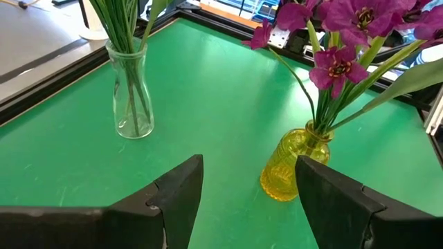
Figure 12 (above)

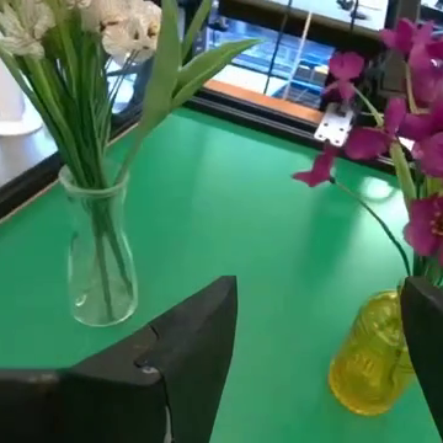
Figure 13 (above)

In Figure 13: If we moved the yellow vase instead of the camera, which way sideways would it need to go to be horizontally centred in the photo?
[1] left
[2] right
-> 1
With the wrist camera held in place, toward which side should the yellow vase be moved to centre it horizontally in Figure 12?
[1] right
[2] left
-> 2
